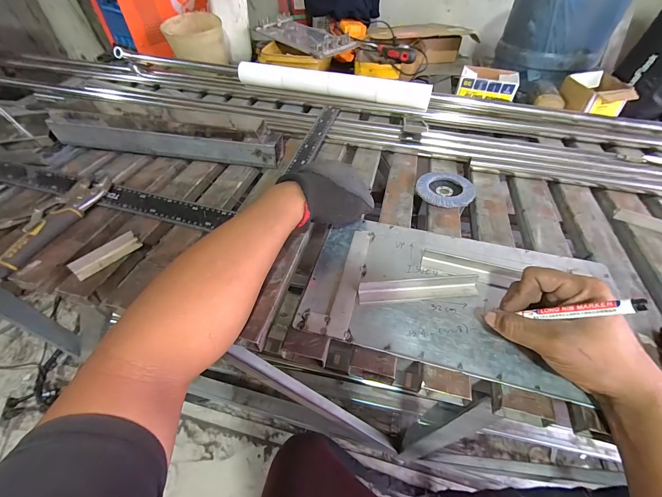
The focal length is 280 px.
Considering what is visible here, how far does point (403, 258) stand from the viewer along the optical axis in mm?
396

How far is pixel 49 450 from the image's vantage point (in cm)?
19.2

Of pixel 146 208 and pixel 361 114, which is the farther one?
pixel 361 114

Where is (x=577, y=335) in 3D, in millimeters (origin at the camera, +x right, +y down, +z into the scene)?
(218, 77, 251)

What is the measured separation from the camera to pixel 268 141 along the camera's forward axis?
0.510 metres

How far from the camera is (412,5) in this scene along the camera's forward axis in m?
1.048

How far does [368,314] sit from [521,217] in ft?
1.046

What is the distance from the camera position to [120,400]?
0.238 meters

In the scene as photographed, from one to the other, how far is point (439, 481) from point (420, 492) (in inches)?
3.60

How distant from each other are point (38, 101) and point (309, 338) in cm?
87.8

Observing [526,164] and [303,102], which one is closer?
[526,164]

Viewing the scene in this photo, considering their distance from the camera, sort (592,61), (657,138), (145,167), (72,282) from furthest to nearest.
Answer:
1. (592,61)
2. (657,138)
3. (145,167)
4. (72,282)

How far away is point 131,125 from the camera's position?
50.5cm

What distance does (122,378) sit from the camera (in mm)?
243

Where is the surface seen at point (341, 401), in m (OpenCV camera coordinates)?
(0.039, 0.566, 1.052)

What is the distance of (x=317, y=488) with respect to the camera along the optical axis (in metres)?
0.519

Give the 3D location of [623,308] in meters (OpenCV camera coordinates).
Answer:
(0.233, 0.048, 0.227)

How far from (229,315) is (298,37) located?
1.009 metres

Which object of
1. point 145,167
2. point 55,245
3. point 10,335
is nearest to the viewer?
point 55,245

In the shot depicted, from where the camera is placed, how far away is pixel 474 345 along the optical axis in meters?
0.313

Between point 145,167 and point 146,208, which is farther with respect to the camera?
point 145,167

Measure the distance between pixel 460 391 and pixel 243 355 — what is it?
1.312 feet

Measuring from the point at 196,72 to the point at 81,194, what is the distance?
0.545 m
